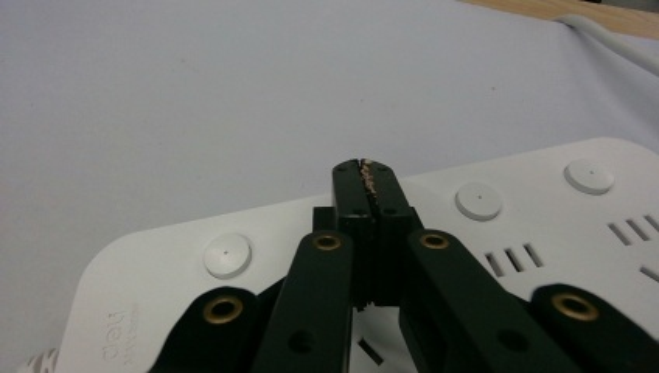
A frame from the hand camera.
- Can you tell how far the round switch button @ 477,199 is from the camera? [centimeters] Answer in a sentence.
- The round switch button @ 477,199 sits 11.3 cm from the camera.
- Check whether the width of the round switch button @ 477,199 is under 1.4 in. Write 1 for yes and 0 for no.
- 1
